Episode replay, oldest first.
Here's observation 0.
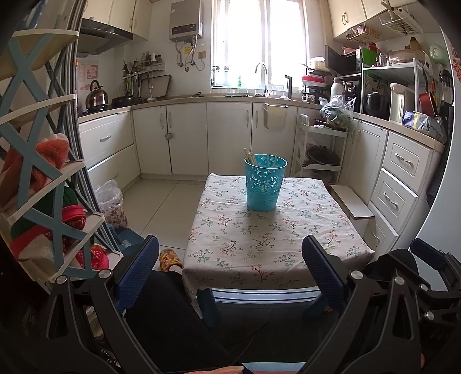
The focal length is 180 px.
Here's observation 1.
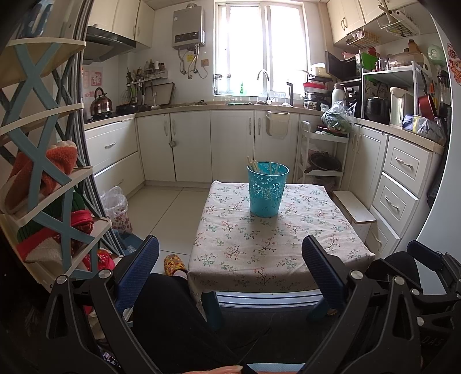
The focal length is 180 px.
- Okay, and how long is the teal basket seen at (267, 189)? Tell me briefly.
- Probably 0.198m.
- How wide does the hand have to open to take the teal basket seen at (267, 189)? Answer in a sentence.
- My estimate is 0.114m.
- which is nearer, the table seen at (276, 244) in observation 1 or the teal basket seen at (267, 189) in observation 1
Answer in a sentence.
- I'd say the table.
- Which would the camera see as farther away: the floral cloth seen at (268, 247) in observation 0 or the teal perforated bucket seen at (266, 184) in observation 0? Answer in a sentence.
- That would be the teal perforated bucket.
